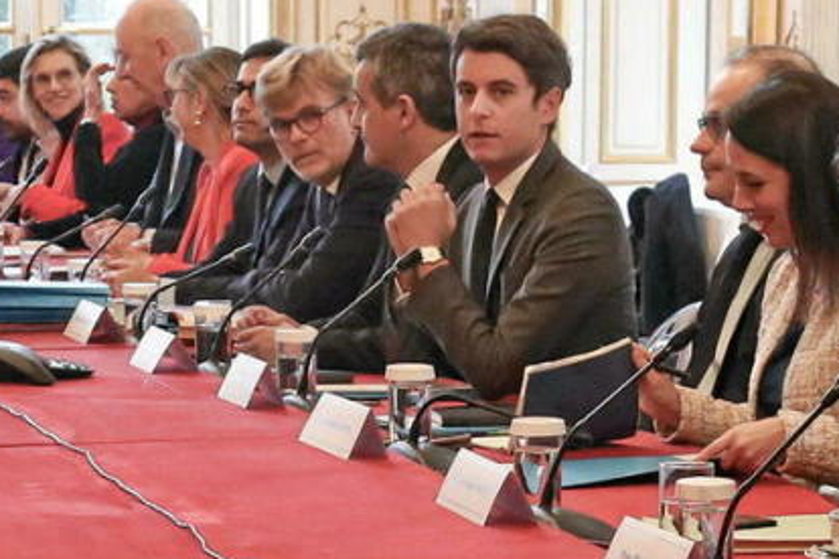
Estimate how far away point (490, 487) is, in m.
3.44
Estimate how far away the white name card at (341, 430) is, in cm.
406.6
